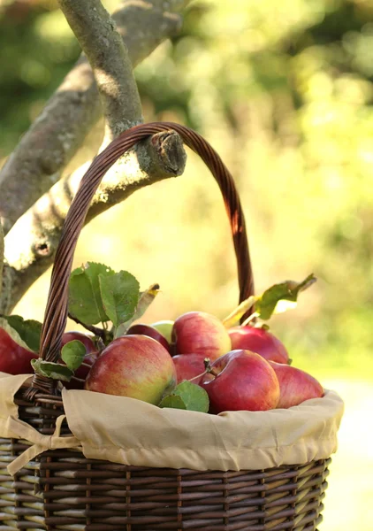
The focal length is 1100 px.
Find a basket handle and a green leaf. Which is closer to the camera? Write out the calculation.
Basket handle: pixel (79, 215), depth ≈ 93.1 cm
Green leaf: pixel (281, 296), depth ≈ 114.4 cm
Compare the depths: 93.1 < 114.4
Answer: basket handle
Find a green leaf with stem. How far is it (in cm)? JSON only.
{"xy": [87, 293], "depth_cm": 103.9}
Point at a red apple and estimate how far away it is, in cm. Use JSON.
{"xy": [133, 369], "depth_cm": 94.7}
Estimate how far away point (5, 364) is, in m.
1.02
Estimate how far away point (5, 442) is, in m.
0.95
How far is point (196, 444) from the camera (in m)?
0.90
